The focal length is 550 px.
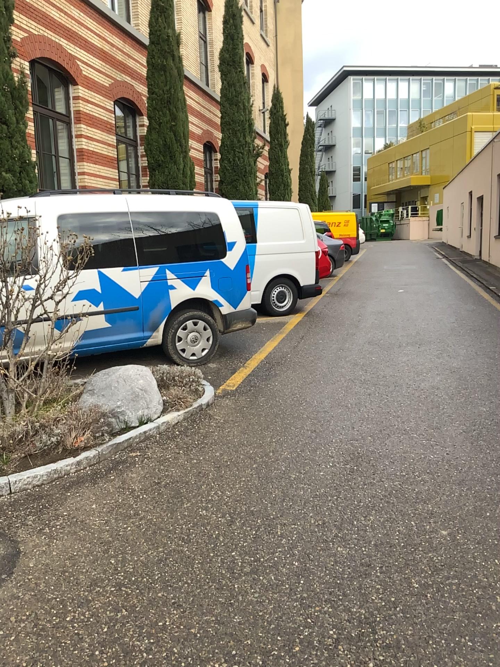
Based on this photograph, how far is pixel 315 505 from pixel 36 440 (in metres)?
1.80

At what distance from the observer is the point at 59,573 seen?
2.48 metres

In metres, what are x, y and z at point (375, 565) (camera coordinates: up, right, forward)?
(-1.08, 0.57, 2.51)

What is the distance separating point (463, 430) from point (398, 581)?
73.7 inches

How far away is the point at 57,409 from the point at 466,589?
2.74m

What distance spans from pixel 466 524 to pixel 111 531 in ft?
5.92

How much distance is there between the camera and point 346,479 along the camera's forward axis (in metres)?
3.32

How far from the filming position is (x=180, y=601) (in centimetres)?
228

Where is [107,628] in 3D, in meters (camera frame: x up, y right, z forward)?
(-1.17, -0.55, 2.14)

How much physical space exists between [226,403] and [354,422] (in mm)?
1106

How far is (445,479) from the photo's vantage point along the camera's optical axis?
10.8 feet

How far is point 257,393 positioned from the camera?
16.1ft

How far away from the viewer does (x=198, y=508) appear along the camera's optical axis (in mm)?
3029

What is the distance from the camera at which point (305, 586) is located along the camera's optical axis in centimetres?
238

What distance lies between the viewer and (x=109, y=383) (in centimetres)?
413

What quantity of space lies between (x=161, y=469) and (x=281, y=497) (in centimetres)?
84

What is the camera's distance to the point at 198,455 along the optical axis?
372cm

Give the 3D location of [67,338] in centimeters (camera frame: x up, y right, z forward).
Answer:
(-9, -134, 409)
